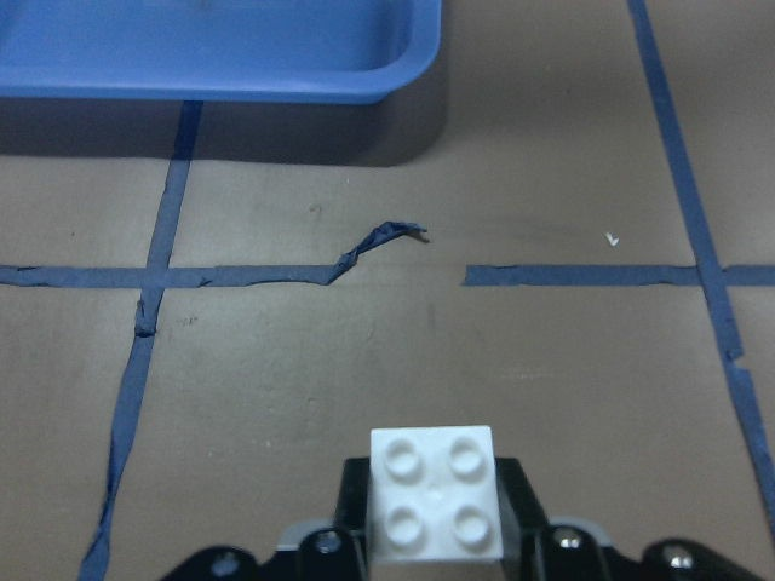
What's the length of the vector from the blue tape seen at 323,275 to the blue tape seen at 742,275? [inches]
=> ~7.8 inches
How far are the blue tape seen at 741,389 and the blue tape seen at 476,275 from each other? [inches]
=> Close to 4.9 inches.
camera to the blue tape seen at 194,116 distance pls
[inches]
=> Maybe 12.0 inches.
